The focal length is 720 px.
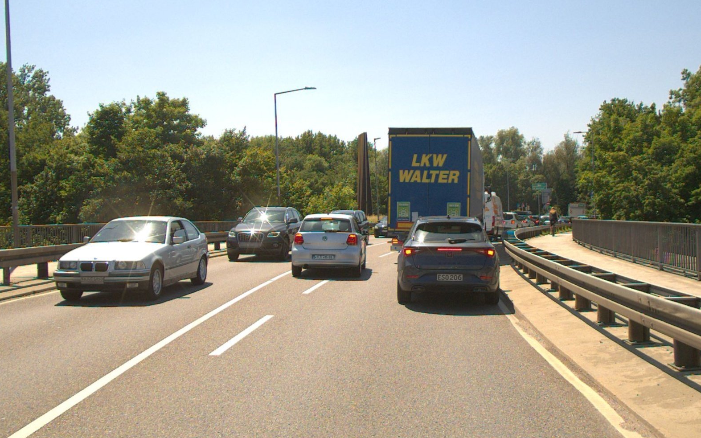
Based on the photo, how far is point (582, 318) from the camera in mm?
9515

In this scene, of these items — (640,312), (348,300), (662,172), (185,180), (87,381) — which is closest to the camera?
(87,381)

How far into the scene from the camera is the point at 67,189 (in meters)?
48.5

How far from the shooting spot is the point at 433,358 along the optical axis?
24.7 feet

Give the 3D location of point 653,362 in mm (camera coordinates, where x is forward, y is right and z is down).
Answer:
(6700, 2843, 1285)

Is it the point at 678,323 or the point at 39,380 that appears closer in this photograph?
the point at 678,323

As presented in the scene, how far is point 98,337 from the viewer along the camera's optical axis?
8734 mm

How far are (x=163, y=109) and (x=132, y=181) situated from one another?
6.58m

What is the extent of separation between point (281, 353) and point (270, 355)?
14 cm

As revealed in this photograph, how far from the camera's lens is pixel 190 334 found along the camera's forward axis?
888 cm

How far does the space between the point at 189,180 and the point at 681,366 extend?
37758mm

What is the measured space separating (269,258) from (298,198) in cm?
3600

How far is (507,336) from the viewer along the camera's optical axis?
8.84m

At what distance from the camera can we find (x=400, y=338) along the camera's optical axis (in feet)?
28.4

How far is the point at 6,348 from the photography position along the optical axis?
8050 millimetres

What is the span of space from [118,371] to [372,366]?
95.9 inches

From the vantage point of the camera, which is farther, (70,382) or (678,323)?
(70,382)

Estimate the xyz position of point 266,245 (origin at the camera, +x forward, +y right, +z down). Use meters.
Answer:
(22.58, -2.63, 0.80)

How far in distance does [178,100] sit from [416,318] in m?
40.2

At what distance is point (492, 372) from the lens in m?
6.87

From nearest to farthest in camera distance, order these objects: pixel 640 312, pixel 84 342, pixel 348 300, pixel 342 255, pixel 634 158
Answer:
pixel 640 312, pixel 84 342, pixel 348 300, pixel 342 255, pixel 634 158

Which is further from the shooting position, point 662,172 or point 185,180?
point 662,172

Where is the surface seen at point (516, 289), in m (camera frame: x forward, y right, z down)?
(13.67, 3.16, 1.28)
